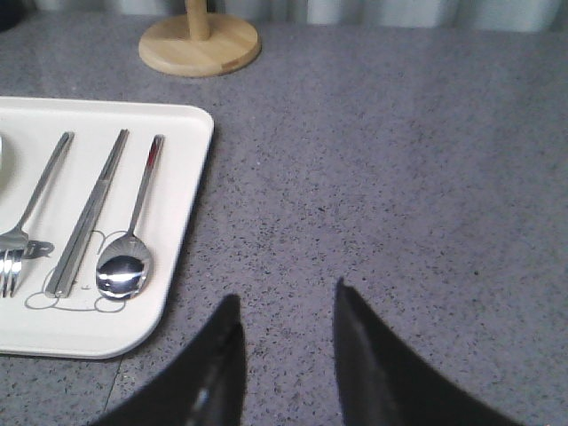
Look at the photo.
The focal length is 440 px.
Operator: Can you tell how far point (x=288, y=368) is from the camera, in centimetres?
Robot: 27.0 cm
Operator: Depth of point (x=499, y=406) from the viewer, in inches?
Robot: 10.1 in
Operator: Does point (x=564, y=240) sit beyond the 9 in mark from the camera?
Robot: yep
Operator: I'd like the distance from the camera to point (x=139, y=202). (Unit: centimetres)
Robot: 35.9 cm
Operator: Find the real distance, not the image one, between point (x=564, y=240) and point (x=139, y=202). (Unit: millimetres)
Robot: 339 mm
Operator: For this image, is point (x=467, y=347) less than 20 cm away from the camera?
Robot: nope
